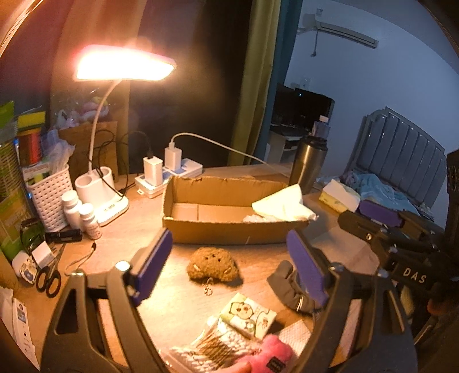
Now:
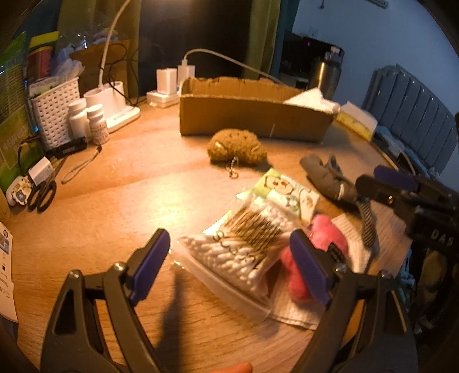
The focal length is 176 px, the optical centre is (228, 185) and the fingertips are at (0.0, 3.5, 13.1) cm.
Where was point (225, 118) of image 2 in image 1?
[203, 234]
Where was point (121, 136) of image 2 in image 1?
[112, 233]
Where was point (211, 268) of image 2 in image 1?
[188, 366]
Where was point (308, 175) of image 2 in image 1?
[273, 290]
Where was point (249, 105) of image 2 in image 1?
[225, 226]
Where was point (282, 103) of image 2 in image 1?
[257, 221]
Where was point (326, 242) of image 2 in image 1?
[269, 357]
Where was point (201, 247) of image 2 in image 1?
[181, 355]
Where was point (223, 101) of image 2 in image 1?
[200, 224]
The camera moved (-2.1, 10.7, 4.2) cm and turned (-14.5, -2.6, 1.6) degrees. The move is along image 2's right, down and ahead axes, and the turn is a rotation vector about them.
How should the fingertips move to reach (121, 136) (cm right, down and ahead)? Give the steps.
In image 1: (112, 233)
Lens distortion: too large to triangulate
Depth by eye ≈ 24.9 cm
Right of the camera ≈ -18.1 cm
Down from the camera ≈ -8.3 cm
From the fingertips = (right, down, depth) − fingertips = (-18.1, -8.3, 24.9) − (0.0, 3.5, 13.1) = (-18.1, -11.8, 11.8) cm
Between the fingers? no
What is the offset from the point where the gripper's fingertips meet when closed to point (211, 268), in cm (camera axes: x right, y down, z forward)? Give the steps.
In image 1: (188, 366)
Lens distortion: too large to triangulate
Depth by eye ≈ 11.1 cm
Right of the camera ≈ -1.2 cm
Down from the camera ≈ 5.7 cm
From the fingertips = (right, down, depth) − fingertips = (-1.2, 5.7, 11.1) − (0.0, 3.5, 13.1) = (-1.2, 2.2, -2.0) cm
Between the fingers? maybe
